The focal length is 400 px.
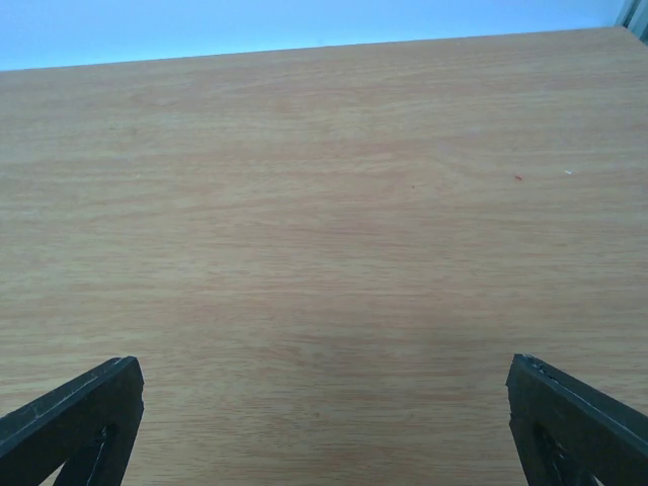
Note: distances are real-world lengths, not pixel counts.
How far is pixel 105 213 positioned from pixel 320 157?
0.135m

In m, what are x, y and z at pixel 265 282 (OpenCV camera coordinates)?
(-0.027, 0.021, 0.194)

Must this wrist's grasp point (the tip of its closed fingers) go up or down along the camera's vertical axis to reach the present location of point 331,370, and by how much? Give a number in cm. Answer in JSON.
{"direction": "down", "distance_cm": 1.9}

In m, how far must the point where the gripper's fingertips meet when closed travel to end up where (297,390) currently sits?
0.069

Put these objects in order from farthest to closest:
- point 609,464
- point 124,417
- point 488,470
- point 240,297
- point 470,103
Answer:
point 470,103, point 240,297, point 488,470, point 124,417, point 609,464

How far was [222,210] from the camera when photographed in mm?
231

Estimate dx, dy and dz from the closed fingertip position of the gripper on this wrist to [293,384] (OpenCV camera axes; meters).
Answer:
(-0.012, 0.024, 0.065)

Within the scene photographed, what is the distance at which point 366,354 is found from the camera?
166 millimetres

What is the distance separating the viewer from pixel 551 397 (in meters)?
0.076

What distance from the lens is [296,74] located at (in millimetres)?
333

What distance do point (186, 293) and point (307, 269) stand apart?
0.060 m

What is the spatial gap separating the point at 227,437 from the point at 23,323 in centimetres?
12.0

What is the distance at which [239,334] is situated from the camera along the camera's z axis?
0.580 feet

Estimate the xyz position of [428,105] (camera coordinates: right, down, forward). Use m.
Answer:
(0.078, -0.097, 0.287)

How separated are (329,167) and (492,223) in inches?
3.97

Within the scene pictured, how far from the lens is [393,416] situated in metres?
0.149

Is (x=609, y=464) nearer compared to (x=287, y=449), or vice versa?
(x=609, y=464)

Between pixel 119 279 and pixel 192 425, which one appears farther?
pixel 119 279

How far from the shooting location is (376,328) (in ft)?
0.571

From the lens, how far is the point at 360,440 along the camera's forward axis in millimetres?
145

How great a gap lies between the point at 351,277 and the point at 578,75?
0.256 m

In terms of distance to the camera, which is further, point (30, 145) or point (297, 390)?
point (30, 145)

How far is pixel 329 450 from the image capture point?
0.470ft

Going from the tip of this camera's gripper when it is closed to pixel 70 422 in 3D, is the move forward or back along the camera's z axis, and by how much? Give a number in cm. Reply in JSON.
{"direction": "back", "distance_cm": 2.6}

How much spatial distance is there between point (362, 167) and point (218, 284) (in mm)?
113

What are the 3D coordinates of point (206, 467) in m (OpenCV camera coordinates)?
(-0.042, 0.082, 0.143)

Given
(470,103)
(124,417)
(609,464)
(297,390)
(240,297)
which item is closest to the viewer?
(609,464)
